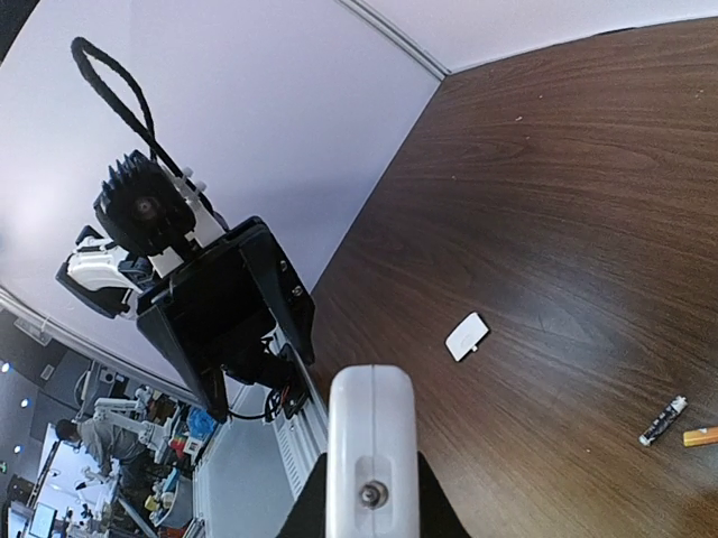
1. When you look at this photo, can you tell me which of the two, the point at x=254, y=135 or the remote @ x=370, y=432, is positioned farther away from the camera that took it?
the point at x=254, y=135
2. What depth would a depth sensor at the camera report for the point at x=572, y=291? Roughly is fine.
12 inches
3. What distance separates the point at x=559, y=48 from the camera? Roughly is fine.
20 inches
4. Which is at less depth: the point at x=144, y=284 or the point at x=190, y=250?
the point at x=190, y=250
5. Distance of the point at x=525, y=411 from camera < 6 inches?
no
